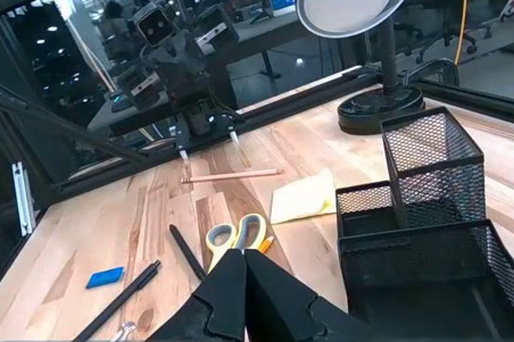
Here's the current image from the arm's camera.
[INFO] fingertip advance needed to reach the organizer at pixel column 437, row 176: 147 mm.
[INFO] the organizer at pixel column 437, row 176 L/R of the gripper: Right.
